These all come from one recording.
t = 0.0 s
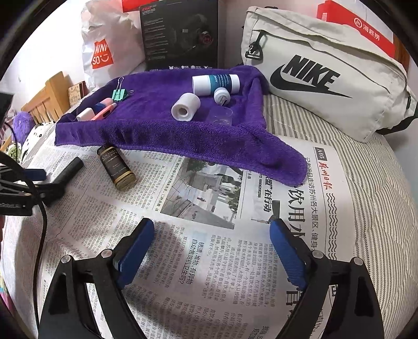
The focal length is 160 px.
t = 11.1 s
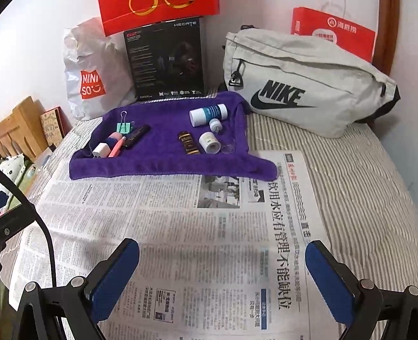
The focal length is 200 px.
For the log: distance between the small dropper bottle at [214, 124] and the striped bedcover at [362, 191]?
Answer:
30.3 centimeters
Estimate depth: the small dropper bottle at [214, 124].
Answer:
37.7 centimeters
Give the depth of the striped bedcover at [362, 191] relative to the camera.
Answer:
26.2 centimeters
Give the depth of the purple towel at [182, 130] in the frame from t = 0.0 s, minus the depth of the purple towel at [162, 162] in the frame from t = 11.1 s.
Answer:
-17.0 centimeters
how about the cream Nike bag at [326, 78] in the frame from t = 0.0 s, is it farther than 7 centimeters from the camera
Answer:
yes
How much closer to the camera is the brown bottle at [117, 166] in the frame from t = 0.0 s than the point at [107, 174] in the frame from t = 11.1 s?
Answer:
19.1 centimeters
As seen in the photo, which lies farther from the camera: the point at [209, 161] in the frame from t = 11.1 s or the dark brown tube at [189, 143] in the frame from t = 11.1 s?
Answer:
the dark brown tube at [189, 143] in the frame from t = 11.1 s
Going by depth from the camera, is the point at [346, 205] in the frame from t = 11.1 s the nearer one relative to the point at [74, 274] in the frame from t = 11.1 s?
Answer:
no
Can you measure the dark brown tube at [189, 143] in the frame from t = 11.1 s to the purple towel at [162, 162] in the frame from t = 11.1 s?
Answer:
7.3 centimeters
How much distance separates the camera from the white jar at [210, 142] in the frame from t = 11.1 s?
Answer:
32.7 centimeters
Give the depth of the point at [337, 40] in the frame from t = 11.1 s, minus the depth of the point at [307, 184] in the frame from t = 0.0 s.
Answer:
20.5 centimeters
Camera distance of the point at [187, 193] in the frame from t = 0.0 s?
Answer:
13.6 centimeters
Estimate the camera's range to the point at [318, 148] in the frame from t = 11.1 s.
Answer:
34.5 centimeters
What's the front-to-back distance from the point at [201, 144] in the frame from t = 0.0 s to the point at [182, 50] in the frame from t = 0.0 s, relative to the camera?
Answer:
16.4 centimeters
